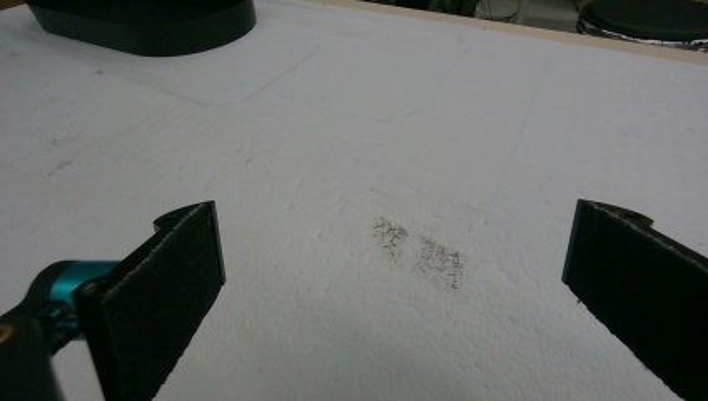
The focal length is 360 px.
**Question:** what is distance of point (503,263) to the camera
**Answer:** 0.172 metres

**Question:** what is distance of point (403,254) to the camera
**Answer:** 0.178 metres

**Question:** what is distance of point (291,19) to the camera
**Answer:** 0.414 metres

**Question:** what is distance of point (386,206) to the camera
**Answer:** 0.201 metres

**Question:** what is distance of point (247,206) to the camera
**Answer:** 0.206 metres

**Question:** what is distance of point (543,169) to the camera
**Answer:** 0.218 metres

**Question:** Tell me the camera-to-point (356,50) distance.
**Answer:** 0.346 metres

